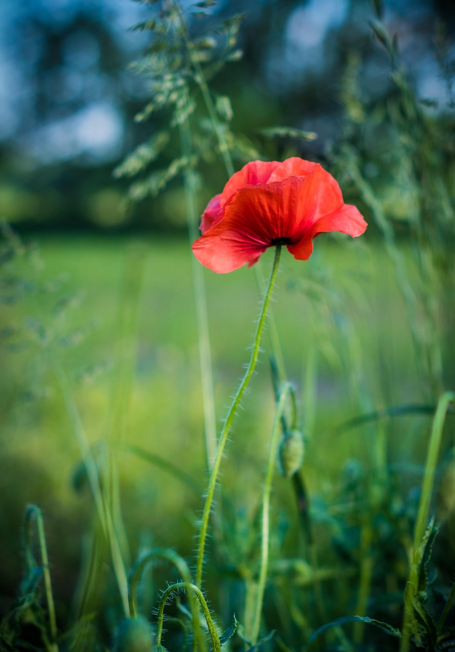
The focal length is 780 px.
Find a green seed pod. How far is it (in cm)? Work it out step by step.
Pixel: (290, 452)
Edge pixels: (287, 477), (294, 430)
Apparent size = √((294 - 287)² + (477 - 430)²) = 48 px
True size ≈ 2.2 cm
Depth = focal length × true size / apparent size = 780 × 2.2 / 48 = 35.8 cm
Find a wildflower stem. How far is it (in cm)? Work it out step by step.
Pixel: (232, 414)
Edge pixels: (198, 584), (279, 245)
Apparent size = √((279 - 198)² + (584 - 245)²) = 349 px
True size ≈ 13.3 cm
Depth = focal length × true size / apparent size = 780 × 13.3 / 349 = 29.7 cm
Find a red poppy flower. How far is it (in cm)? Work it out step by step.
Pixel: (273, 214)
Edge pixels: (194, 242), (341, 193)
Apparent size = √((341 - 194)² + (242 - 193)²) = 155 px
True size ≈ 6.3 cm
Depth = focal length × true size / apparent size = 780 × 6.3 / 155 = 31.7 cm
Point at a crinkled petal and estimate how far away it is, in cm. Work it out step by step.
Pixel: (255, 222)
Edge pixels: (201, 261), (313, 184)
Apparent size = √((313 - 201)² + (261 - 184)²) = 136 px
True size ≈ 5.4 cm
Depth = focal length × true size / apparent size = 780 × 5.4 / 136 = 31.0 cm
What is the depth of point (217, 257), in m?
0.319
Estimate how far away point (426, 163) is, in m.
0.464
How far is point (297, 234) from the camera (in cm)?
32.1
